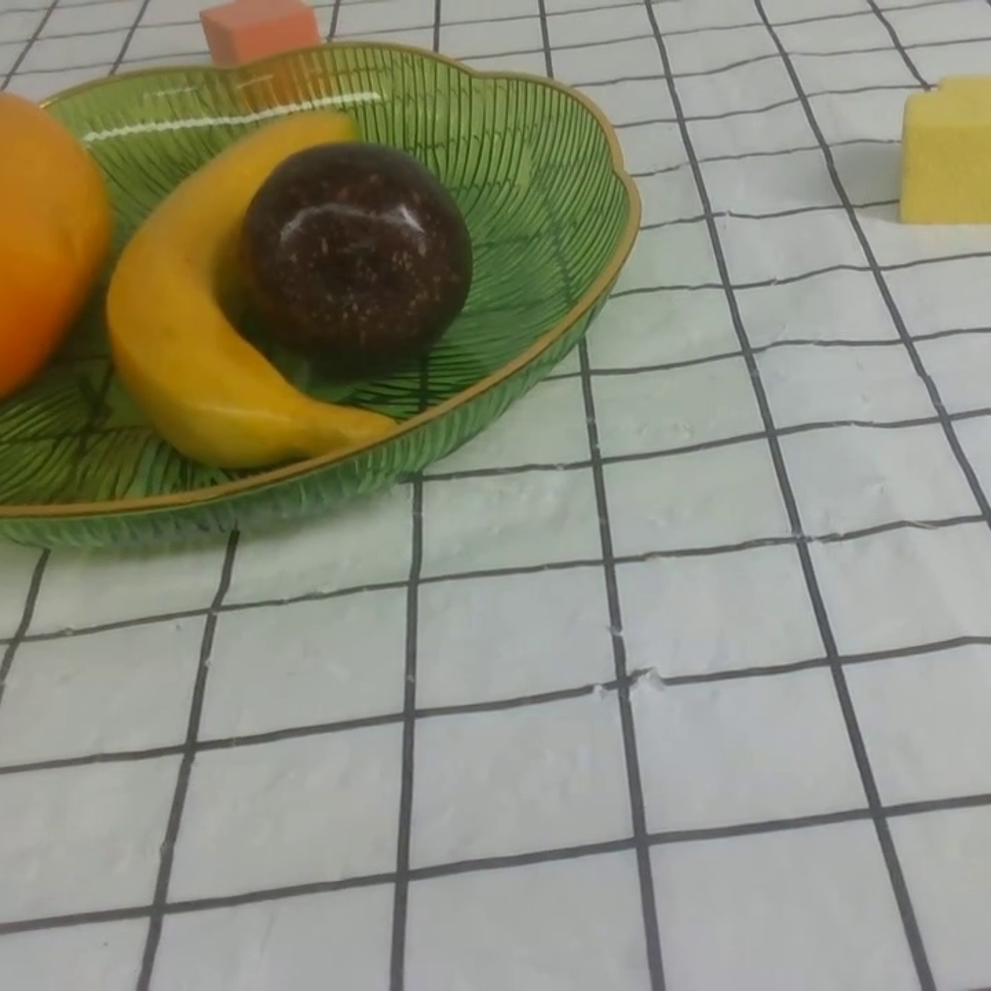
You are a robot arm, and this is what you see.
Operator: Putting the small round dark purple-brown fruit at pixel (x=351, y=236) and the yellow cube at pixel (x=964, y=114) in a lunchbox without changing their sideways order in the image, on which side does the yellow cube at pixel (x=964, y=114) end up: right or left?
Robot: right
Operator: If a tool sweeps the yellow cube at pixel (x=964, y=114) rightward in the camera image, does the yellow cube at pixel (x=964, y=114) get closer to the small round dark purple-brown fruit at pixel (x=351, y=236)?
Robot: no
